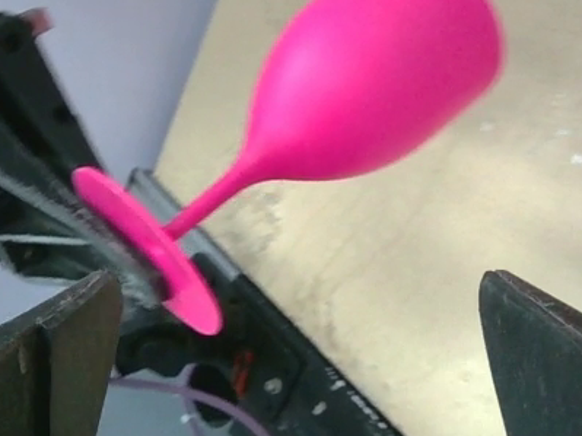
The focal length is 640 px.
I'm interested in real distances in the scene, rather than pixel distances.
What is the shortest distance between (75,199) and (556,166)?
300 mm

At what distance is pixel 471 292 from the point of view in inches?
17.23

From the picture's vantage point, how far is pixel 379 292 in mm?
499

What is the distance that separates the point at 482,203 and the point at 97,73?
479 mm

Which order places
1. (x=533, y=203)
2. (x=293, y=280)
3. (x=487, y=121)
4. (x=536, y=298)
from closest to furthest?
(x=536, y=298) → (x=533, y=203) → (x=487, y=121) → (x=293, y=280)

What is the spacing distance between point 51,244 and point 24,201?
21 mm

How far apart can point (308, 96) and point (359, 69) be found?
2.2cm

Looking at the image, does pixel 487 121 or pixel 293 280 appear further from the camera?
pixel 293 280

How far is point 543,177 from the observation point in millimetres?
408

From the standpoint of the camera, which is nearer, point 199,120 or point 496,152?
point 496,152

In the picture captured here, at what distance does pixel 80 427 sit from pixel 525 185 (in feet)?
1.174

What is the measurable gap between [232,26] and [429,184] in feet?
1.101

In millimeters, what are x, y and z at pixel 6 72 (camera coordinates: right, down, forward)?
(-108, -55, 242)

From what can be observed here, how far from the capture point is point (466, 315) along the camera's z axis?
17.24 inches

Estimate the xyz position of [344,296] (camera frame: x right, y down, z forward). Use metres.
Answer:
(0.045, 0.066, 0.527)

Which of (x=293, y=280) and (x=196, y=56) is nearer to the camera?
(x=293, y=280)

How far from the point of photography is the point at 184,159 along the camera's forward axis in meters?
0.741

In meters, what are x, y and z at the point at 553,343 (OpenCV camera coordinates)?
(0.044, 0.021, 0.105)

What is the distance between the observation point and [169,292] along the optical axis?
243 millimetres

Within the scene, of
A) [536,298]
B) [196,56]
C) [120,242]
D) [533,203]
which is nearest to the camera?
[536,298]

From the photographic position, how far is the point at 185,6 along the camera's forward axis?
0.740m

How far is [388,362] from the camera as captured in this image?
48.3cm

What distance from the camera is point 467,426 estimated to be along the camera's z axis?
42.8 centimetres
